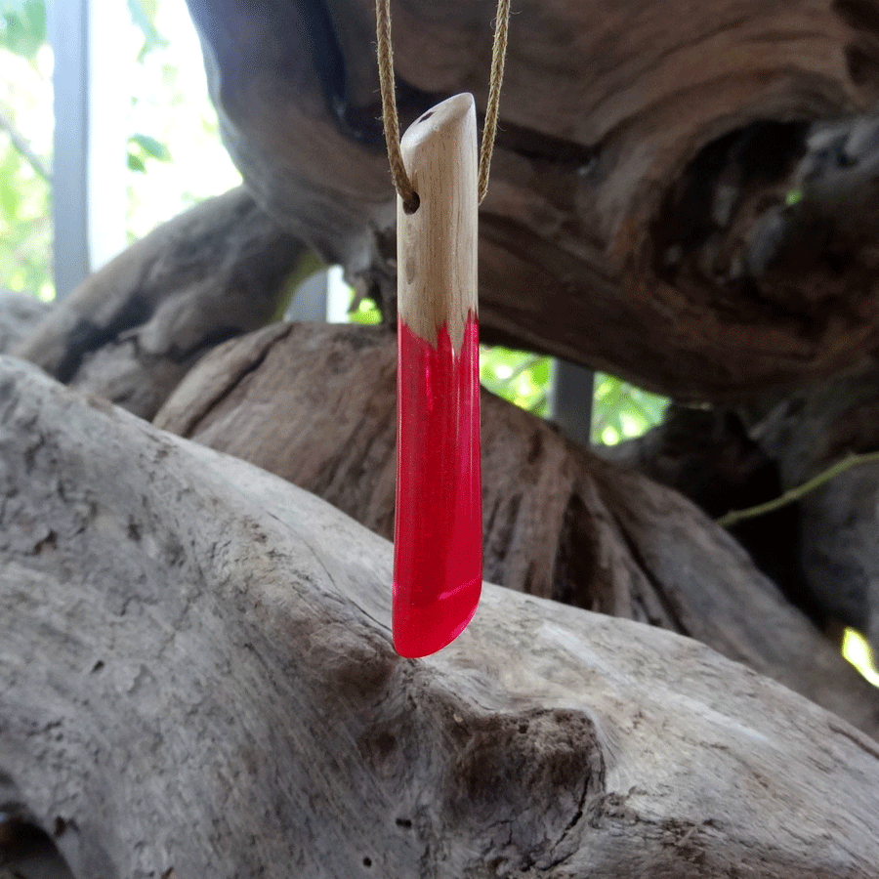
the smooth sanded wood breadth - 0.009 meters
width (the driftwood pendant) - 0.009 meters
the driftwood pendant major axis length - 0.063 meters
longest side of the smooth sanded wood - 0.028 meters
